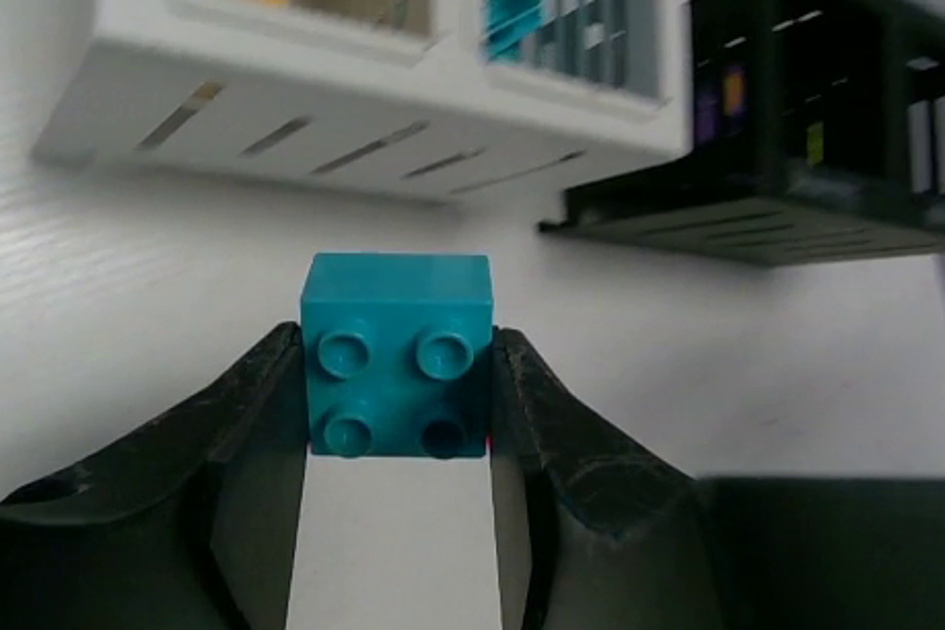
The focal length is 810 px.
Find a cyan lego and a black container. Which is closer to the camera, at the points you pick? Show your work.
Cyan lego: at (396, 324), depth: about 13.4 cm
Black container: at (845, 145), depth: about 36.1 cm
Depths: 13.4 < 36.1
Closer to the camera: cyan lego
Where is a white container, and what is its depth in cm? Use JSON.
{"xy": [359, 83], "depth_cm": 20.8}
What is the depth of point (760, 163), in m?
0.30
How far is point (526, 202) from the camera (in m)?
0.40
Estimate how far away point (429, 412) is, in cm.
13.9
